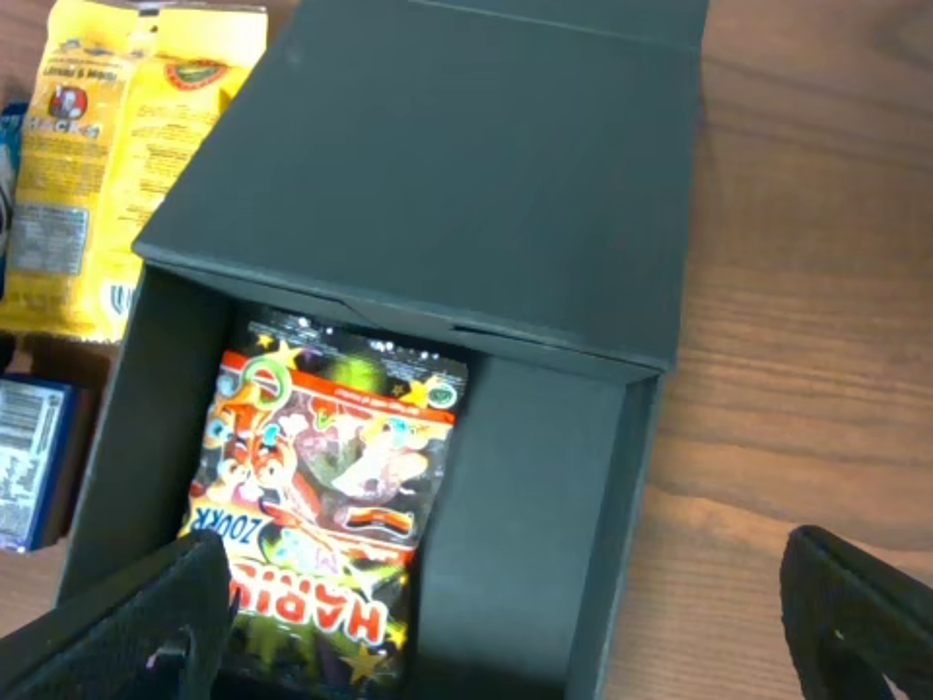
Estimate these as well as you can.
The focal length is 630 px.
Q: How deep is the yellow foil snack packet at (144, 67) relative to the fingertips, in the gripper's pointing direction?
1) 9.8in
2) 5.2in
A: 1) 9.8in
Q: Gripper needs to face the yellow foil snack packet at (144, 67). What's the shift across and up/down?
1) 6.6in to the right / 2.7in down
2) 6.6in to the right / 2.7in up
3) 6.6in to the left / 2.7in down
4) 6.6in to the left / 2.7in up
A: 4) 6.6in to the left / 2.7in up
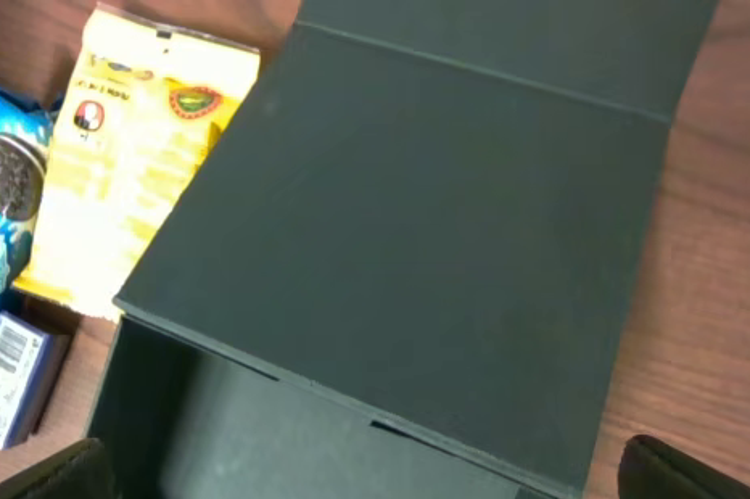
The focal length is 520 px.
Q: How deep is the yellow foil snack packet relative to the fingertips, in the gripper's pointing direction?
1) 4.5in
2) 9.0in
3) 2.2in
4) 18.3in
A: 2) 9.0in
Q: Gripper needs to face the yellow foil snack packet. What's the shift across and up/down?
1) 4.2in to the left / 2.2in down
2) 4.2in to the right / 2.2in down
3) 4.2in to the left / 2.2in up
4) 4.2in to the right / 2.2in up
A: 3) 4.2in to the left / 2.2in up
